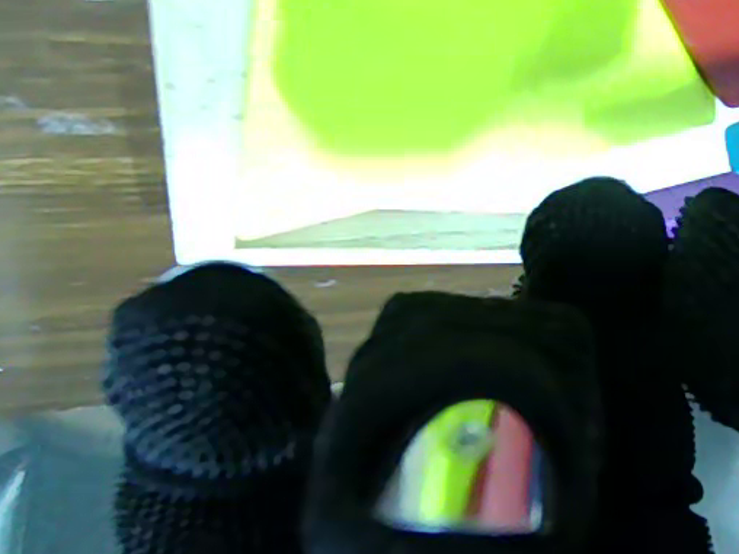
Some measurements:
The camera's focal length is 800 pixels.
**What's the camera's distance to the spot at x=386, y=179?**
145 millimetres, roughly.

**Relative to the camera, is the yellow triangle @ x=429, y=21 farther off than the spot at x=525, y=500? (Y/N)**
Y

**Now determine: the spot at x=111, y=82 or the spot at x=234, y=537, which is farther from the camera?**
The more distant is the spot at x=111, y=82.

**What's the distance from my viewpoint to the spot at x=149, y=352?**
Close to 90 millimetres.

